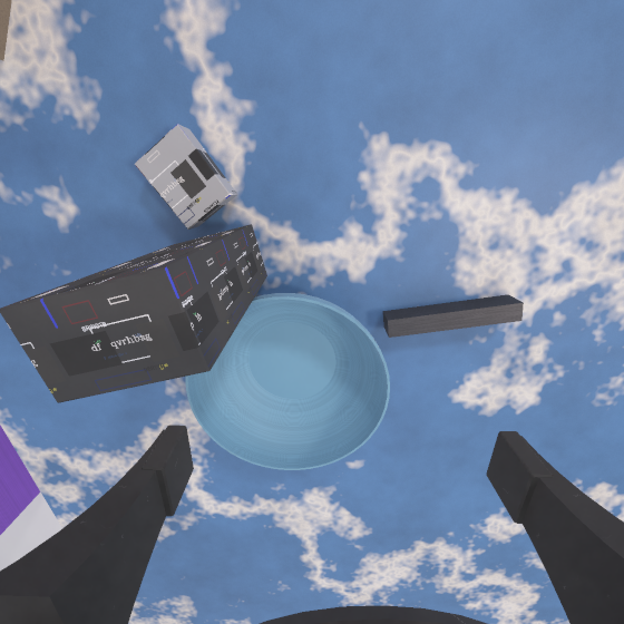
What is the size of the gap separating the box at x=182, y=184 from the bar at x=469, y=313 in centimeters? 15.5
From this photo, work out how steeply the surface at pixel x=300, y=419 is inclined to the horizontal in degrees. 36
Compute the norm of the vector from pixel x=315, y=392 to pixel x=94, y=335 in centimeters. 22.0
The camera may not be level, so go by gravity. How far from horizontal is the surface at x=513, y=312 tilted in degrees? 0
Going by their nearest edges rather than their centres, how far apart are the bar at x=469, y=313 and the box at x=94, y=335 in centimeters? 10.6
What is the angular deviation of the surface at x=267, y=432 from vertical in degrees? 41
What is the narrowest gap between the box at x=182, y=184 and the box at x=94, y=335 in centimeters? 0.8
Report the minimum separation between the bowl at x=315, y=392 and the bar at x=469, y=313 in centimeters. 1.7
